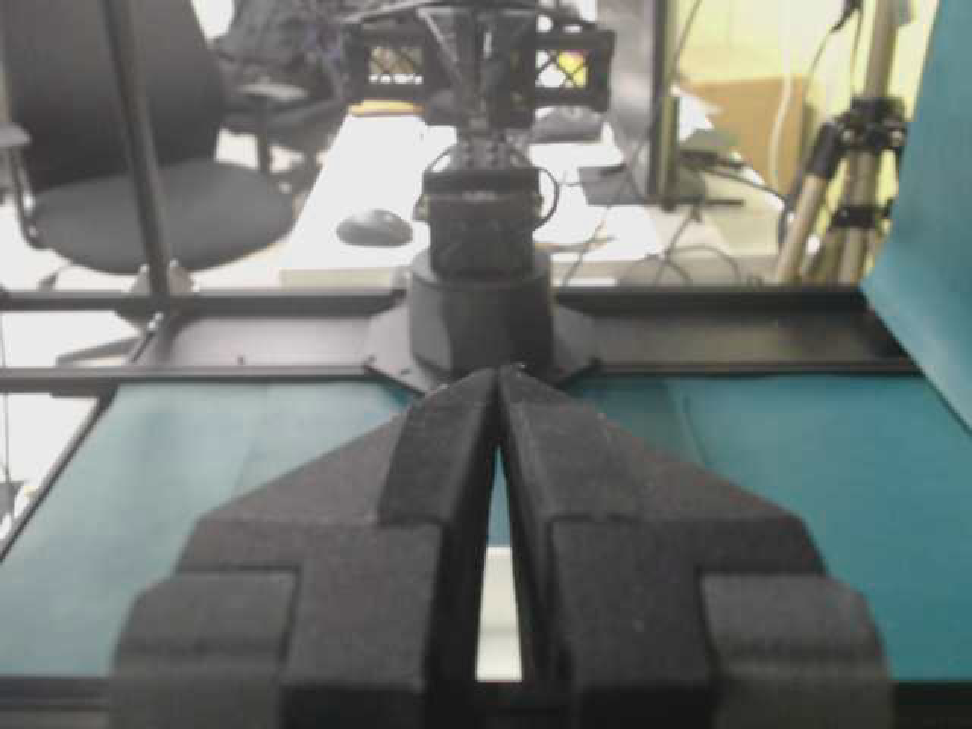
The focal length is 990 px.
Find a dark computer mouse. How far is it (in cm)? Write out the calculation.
Position in the image: (372, 230)
Opposite edges: (336, 227), (412, 227)
Span in pixels = 412 - 336 = 76 px
Physical span ≈ 10.4 cm
Distance from the camera = focal length × physical span / span in pixels = 990 × 10.4 / 76 = 135.5 cm
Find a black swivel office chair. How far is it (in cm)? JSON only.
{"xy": [201, 210], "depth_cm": 214.9}
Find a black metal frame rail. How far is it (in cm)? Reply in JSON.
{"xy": [729, 343], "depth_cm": 88.7}
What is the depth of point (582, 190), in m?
1.45
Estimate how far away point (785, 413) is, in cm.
77.7
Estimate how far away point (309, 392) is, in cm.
80.4
